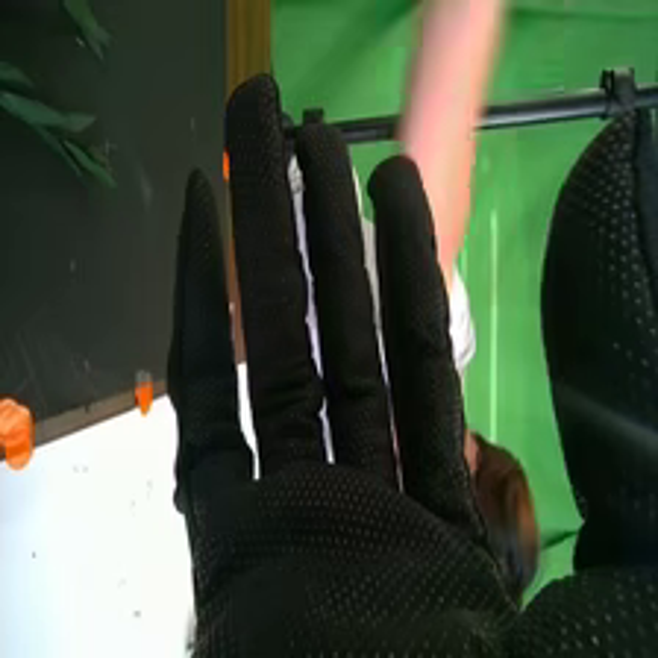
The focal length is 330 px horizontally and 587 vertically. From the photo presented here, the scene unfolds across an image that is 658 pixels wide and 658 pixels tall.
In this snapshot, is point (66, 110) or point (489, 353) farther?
point (489, 353)

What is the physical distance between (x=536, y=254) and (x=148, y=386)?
1.337 metres

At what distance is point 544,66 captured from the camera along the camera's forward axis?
111.2 centimetres

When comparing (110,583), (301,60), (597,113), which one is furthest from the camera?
(301,60)

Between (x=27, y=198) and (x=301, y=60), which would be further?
(x=301, y=60)

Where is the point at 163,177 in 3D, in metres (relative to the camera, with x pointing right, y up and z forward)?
(-0.131, 0.065, 0.255)

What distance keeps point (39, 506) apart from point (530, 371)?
4.453 ft

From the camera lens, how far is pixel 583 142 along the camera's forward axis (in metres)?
1.196

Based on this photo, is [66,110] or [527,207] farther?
[527,207]

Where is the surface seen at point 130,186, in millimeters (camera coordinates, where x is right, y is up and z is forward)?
(-137, 54, 225)

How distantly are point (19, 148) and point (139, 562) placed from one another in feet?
0.511

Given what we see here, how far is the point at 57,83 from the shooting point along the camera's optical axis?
0.177 m

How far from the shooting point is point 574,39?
109.1 cm

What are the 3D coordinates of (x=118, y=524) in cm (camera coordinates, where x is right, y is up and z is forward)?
(-13.6, -7.1, 21.0)

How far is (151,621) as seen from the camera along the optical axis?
0.773 feet

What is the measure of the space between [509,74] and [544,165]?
9.98 inches

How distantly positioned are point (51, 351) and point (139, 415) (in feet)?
0.210

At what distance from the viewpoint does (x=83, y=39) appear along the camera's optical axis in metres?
0.192

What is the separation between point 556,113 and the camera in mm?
422

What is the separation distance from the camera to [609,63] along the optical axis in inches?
43.16

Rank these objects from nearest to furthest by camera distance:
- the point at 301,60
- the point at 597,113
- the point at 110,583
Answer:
1. the point at 110,583
2. the point at 597,113
3. the point at 301,60

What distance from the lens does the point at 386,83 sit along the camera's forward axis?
108.1 centimetres

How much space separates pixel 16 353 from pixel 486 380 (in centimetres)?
130.5
